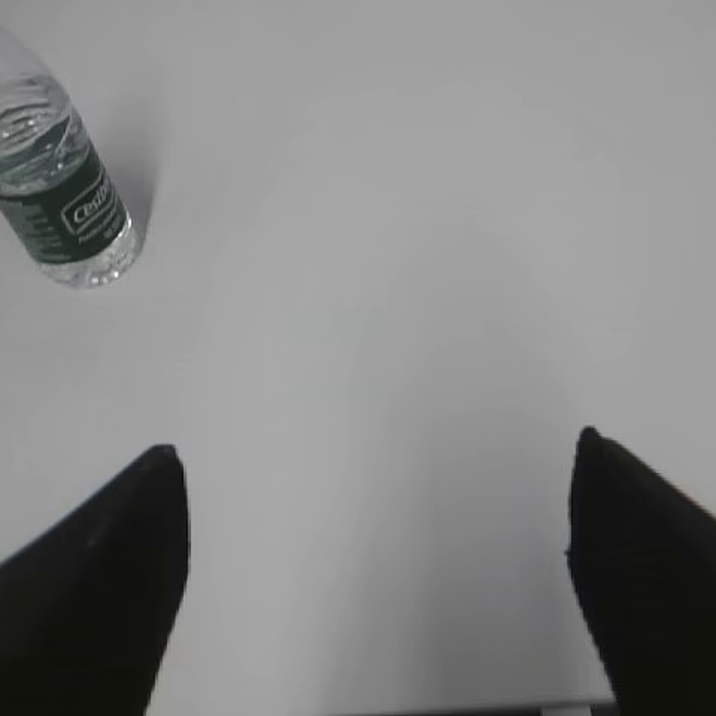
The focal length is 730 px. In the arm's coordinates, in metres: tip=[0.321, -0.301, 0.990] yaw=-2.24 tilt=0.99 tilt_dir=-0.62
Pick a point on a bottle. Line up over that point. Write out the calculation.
Bottle: pixel (41, 166)
Spot straight below the gripper: (407, 670)
Offset right in the picture ≈ -0.172 m
Offset up in the picture ≈ 0.221 m
Picture right, in the arm's axes = (cos(yaw), sin(yaw)) = (cos(-2.24), sin(-2.24)) = (-0.620, -0.784)
Picture up, in the arm's axes = (-sin(yaw), cos(yaw)) = (0.784, -0.620)
Move = offset right · picture right + offset up · picture up = -0.172 · (-0.620, -0.784) + 0.221 · (0.784, -0.620) = (0.280, -0.002) m
New position = tip + move = (0.321, -0.301) + (0.280, -0.002) = (0.601, -0.303) m
Length of the move = √(0.280² + (-0.002)²) = 0.280 m
Lined up to begin with (within 0.02 m)? 0.280 ≥ 0.02, so no
